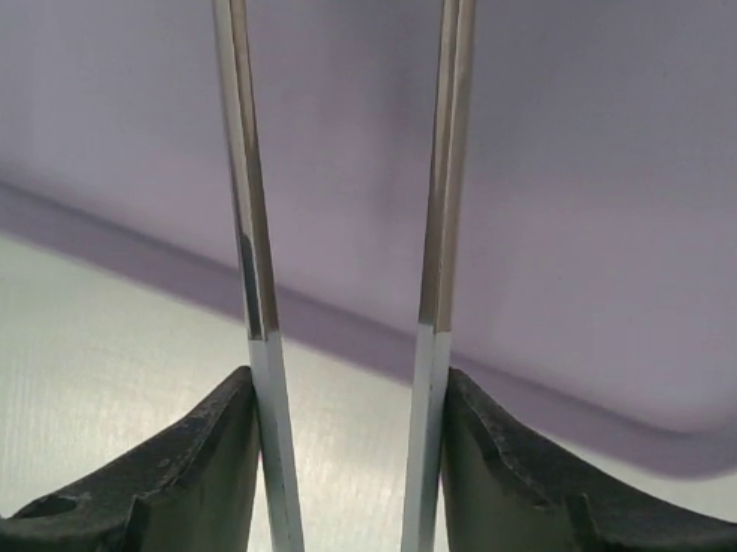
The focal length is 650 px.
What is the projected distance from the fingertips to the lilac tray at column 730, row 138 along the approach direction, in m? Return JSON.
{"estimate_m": 0.064}

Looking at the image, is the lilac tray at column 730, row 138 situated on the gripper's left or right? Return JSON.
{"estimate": "right"}

